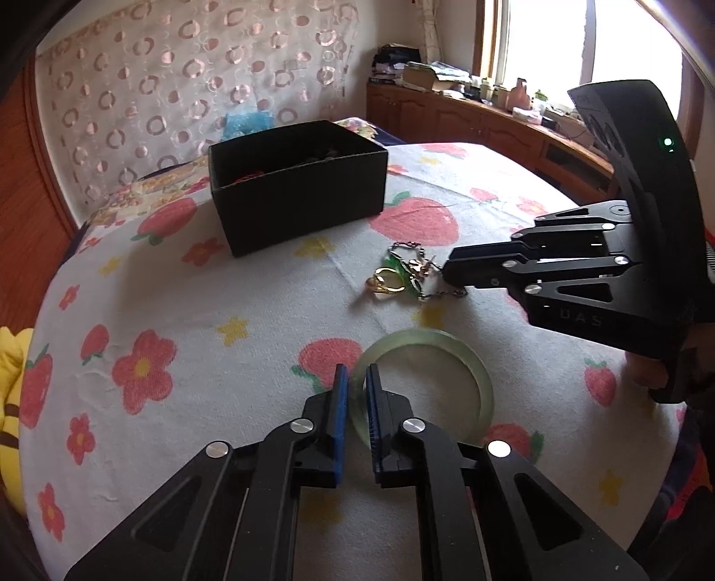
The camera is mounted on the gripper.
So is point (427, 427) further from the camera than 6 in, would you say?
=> no
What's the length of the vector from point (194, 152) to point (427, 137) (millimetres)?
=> 1598
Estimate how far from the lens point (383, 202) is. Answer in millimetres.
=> 212
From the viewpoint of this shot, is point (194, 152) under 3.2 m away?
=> yes
